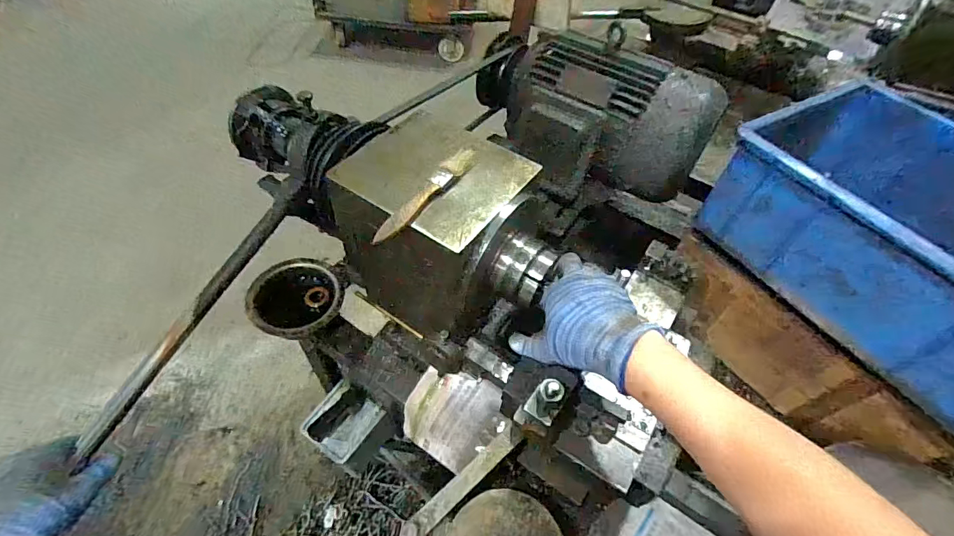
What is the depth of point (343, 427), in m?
0.631
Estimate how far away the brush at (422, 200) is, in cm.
43.3
